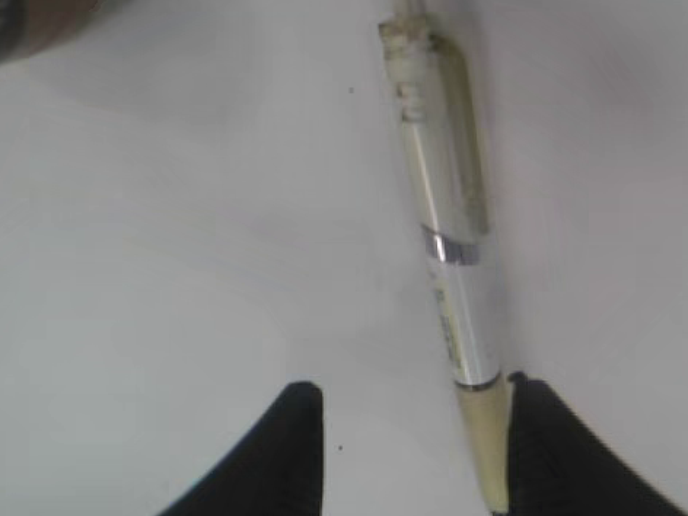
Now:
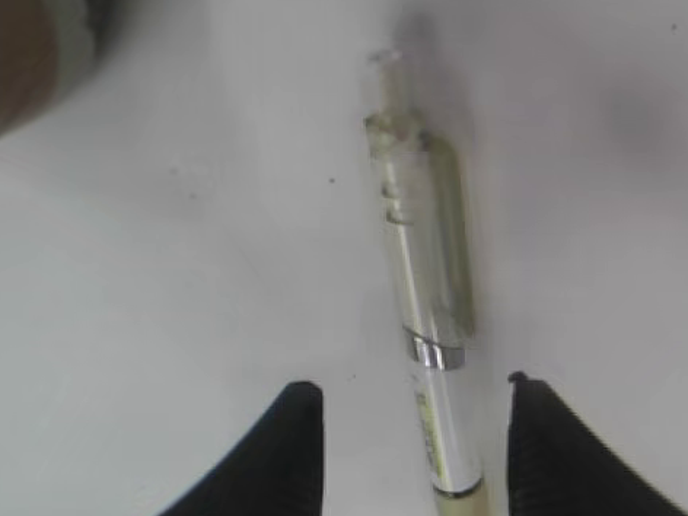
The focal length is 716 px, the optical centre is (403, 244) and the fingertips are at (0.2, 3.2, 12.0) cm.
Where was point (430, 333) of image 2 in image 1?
[446, 230]
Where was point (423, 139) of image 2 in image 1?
[433, 40]
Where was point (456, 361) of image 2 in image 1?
[472, 258]
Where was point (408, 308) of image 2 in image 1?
[424, 204]
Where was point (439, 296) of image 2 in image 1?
[453, 195]
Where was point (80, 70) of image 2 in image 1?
out of view
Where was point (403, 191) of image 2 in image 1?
[415, 90]
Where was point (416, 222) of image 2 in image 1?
[428, 120]
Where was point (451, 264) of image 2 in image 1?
[463, 162]
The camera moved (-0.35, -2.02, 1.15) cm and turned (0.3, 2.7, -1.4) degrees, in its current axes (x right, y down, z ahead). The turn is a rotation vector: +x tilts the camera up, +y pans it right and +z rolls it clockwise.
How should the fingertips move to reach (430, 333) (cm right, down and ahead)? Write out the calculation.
In image 1: (446, 230)
Lens distortion: small
Corrected for the turn = (446, 230) rotated by (-0.3, -2.7, 1.4) degrees = (412, 234)
Disparity in y = 234 - 333 = -99 px
Pixels from centre = 234 - 244 = -10 px
Depth = (focal length * move down - pixels from centre * move ahead) / disparity = (716 * (-2.02) - (-10) * 1.15) / (-99) = (-1446.32 - (-11.5)) / (-99) = -1434.82 / (-99) = 14.5 cm
Right of the camera = (x - centre x) * depth / focal length = (430 - 403) * 14.5 / 716 = 0.5 cm
Down from the camera = (y - centre y) * depth / focal length = (333 - 244) * 14.5 / 716 = 1.8 cm
Offset = (right, down, depth) - fingertips = (0.5, 1.8, 14.5) - (0.2, 3.2, 12.0) = (0.3, -1.4, 2.5) cm
Would the fingertips close on that exact spot? no
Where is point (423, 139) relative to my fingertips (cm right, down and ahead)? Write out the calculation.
In image 1: (433, 40)
Lens distortion: small
Corrected for the turn = (433, 40) rotated by (-0.3, -2.7, 1.4) degrees = (404, 45)
Disparity in y = 45 - 139 = -94 px
Pixels from centre = 45 - 244 = -199 px
Depth = (focal length * move down - pixels from centre * move ahead) / disparity = (716 * (-2.02) - (-199) * 1.15) / (-94) = (-1446.32 - (-228.85)) / (-94) = -1217.47 / (-94) = 13.0 cm
Right of the camera = (x - centre x) * depth / focal length = (423 - 403) * 13.0 / 716 = 0.4 cm
Down from the camera = (y - centre y) * depth / focal length = (139 - 244) * 13.0 / 716 = -1.9 cm
Offset = (right, down, depth) - fingertips = (0.4, -1.9, 13.0) - (0.2, 3.2, 12.0) = (0.2, -5.1, 1.0) cm
Would the fingertips close on that exact spot? no
